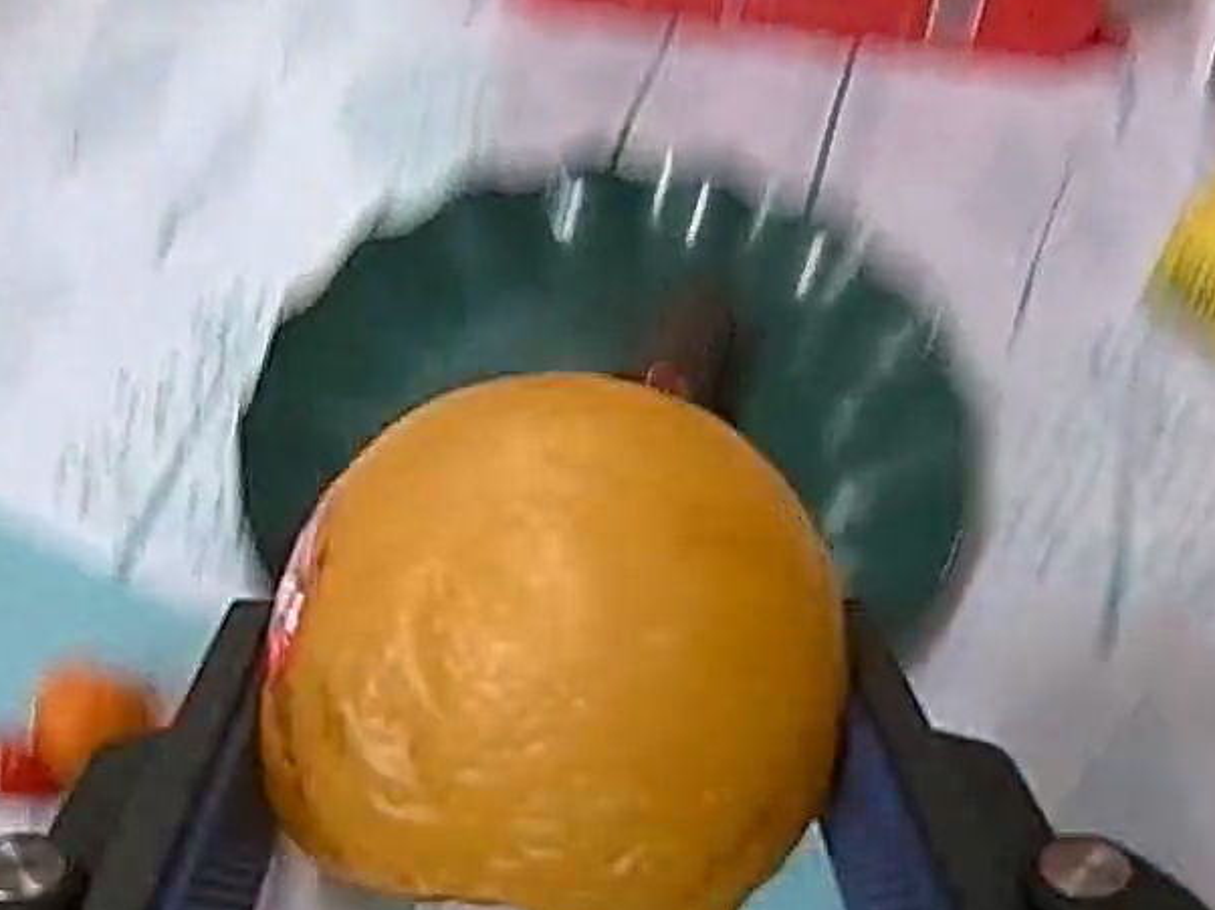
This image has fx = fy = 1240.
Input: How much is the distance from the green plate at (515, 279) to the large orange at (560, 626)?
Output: 37.3 centimeters
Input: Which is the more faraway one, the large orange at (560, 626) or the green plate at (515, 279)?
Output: the green plate
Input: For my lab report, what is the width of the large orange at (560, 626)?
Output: 5.0 centimeters
